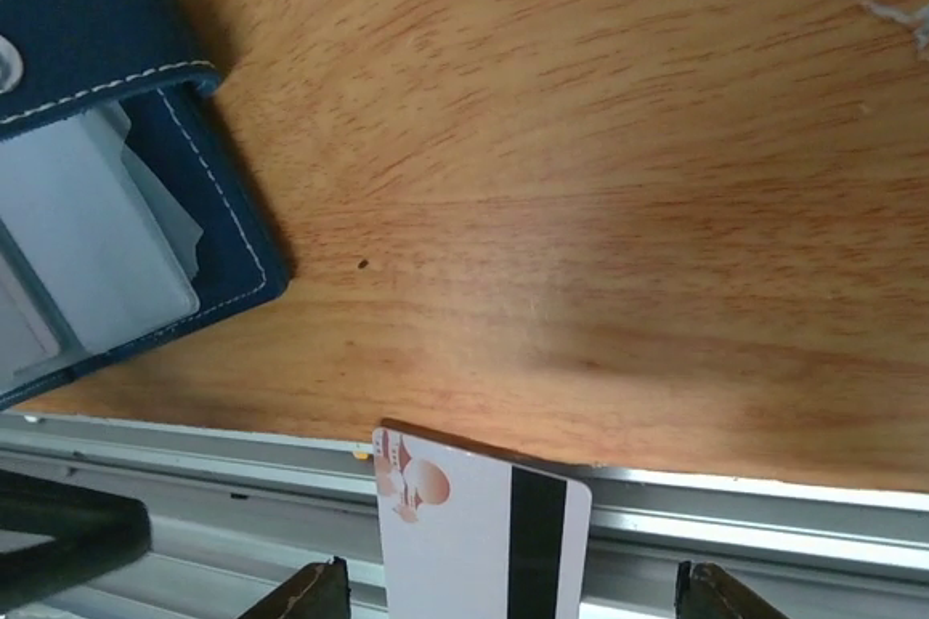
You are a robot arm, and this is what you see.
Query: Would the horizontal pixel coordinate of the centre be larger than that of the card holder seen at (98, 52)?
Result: Yes
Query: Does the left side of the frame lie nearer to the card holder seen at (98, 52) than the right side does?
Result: Yes
